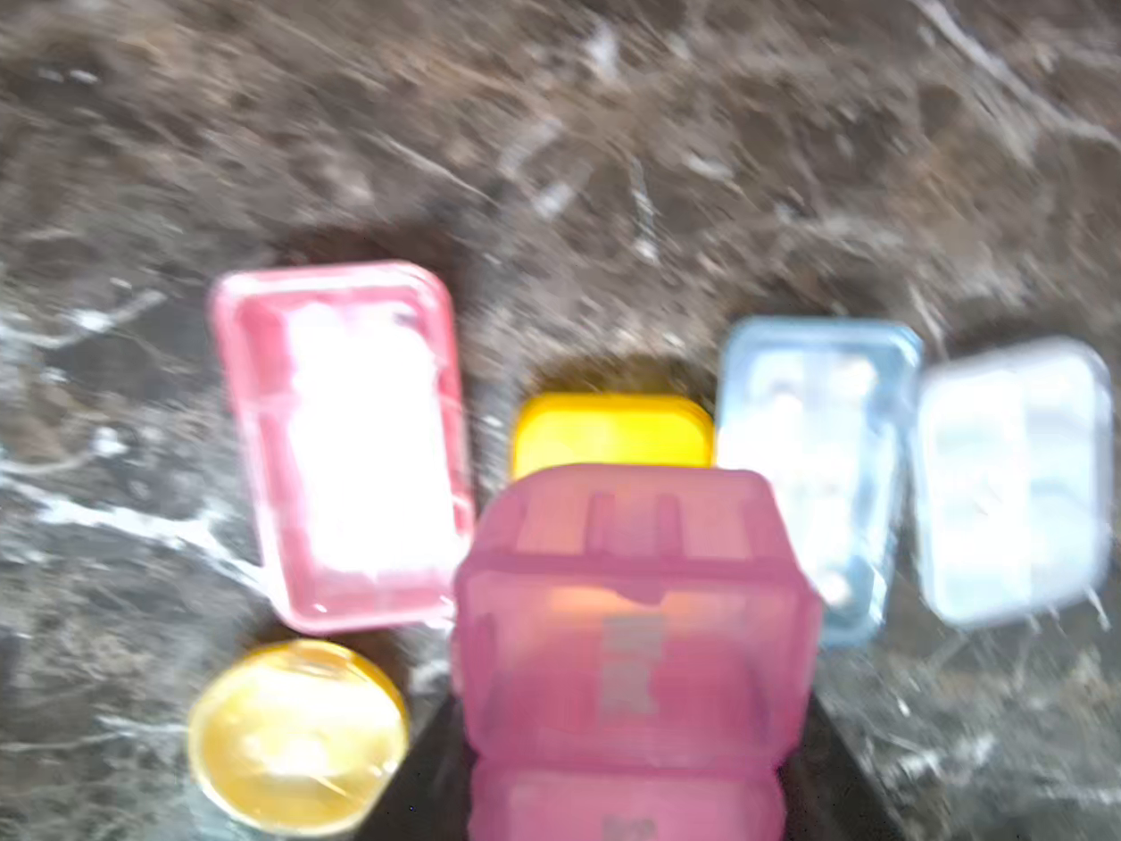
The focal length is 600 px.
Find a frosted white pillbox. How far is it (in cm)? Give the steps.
Position in the image: (1015, 409)
Edge pixels: (1008, 348), (1022, 617)
Size in the image = √((1022 − 1008)² + (617 − 348)²) = 269 px
Actual size ≈ 10.0 cm
Distance = focal length × actual size / size in the image = 600 × 10.0 / 269 = 22.3 cm
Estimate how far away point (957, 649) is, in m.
0.256
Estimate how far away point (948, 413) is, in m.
0.210
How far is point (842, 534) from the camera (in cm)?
21.3
